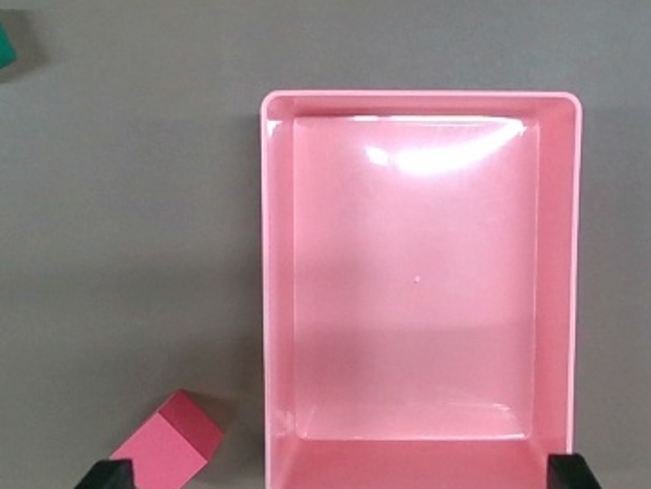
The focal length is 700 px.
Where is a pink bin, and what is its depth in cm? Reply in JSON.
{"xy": [422, 206], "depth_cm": 62.0}
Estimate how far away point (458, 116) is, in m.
0.611
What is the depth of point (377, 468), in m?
0.589
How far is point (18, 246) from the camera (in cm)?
62.8
